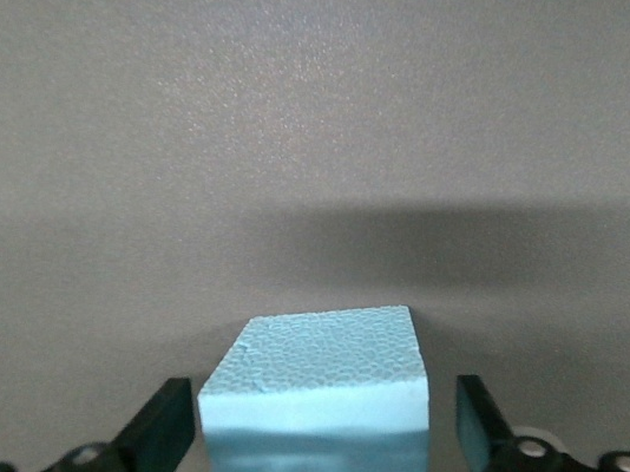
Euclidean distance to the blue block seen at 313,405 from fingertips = 0.059 m.
